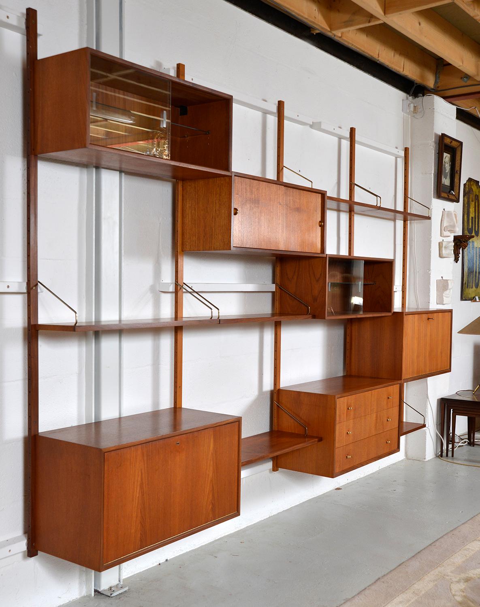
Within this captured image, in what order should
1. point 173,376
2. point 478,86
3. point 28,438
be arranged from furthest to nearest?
point 478,86 > point 173,376 > point 28,438

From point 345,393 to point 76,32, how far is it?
2.57 metres

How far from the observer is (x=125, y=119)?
9.42 feet

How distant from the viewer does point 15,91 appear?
2.75m

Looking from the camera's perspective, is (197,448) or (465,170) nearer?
(197,448)

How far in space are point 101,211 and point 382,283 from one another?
251 cm

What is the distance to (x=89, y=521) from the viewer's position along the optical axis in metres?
2.66

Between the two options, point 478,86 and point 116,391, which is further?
point 478,86

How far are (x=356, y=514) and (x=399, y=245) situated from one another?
2.47 m

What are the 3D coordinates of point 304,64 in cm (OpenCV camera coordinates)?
(44, -163, 454)

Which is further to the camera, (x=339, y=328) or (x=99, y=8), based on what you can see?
(x=339, y=328)

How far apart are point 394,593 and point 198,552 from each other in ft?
3.55

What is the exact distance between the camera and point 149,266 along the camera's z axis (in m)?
3.45

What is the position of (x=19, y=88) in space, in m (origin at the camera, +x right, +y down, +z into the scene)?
(-0.92, -0.90, 2.77)

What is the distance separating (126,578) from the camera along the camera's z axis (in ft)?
11.0

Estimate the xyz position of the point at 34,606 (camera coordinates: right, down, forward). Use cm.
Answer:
(-90, 133, 292)

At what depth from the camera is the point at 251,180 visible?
11.6 feet

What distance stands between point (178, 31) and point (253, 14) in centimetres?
74

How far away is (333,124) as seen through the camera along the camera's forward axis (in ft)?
15.9

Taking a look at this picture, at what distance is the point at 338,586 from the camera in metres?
3.34

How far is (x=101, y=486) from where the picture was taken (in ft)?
8.57

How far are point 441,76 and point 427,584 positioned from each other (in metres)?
4.37

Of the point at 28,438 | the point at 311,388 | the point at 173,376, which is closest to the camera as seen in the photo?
the point at 28,438
